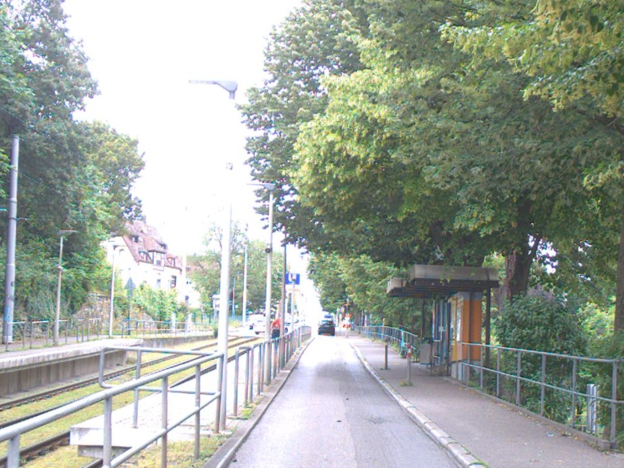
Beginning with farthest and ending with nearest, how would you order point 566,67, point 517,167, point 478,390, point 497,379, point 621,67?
point 497,379
point 478,390
point 517,167
point 566,67
point 621,67

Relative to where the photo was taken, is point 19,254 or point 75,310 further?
point 75,310

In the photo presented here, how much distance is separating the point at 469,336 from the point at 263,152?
8.31 metres

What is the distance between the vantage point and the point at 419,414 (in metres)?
17.0

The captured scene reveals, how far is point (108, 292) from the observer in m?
62.0

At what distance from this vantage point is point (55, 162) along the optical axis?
48053 mm

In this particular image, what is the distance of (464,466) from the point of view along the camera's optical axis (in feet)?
34.7

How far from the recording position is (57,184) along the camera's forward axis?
147 feet

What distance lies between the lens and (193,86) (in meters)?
13.8

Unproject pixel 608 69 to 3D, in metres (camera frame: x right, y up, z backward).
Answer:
(2.32, 1.22, -8.42)

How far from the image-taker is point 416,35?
13825 mm

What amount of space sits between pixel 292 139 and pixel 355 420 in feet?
44.6

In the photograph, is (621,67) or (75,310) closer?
(621,67)

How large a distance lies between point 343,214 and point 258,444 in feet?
42.6

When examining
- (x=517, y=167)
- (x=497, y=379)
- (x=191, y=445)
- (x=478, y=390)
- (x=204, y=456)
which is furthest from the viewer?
(x=497, y=379)

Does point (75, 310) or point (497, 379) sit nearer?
point (497, 379)

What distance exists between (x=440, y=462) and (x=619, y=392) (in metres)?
3.12

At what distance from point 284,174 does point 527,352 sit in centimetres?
1105

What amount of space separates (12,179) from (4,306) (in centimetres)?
543

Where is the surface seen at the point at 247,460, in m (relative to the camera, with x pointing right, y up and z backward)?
(-0.65, -2.19, -10.90)

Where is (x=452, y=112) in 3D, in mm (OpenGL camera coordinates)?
(2076, 1698, -15895)

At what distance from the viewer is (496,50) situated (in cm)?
1011

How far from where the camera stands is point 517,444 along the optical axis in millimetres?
12250
